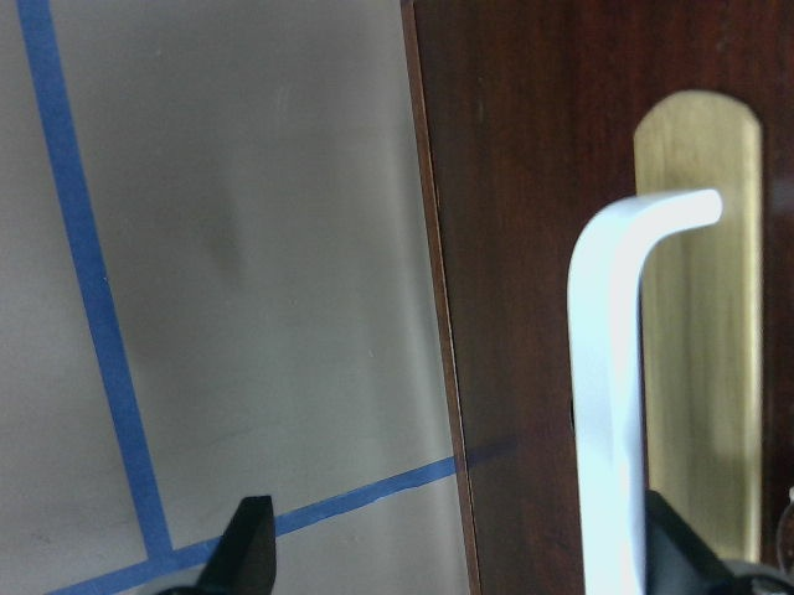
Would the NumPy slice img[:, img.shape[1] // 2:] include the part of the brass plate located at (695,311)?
Yes
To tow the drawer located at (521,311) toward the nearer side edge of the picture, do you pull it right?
Yes
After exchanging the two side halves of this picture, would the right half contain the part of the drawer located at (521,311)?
No
